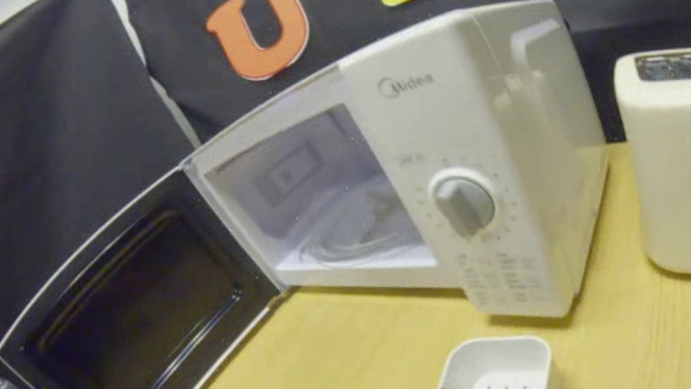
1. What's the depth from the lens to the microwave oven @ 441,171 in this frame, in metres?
The microwave oven @ 441,171 sits about 0.232 m away.
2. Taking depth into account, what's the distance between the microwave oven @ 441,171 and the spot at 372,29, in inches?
I get 24.2 in.
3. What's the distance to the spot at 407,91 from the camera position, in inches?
8.5 in, roughly.
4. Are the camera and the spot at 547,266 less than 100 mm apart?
no
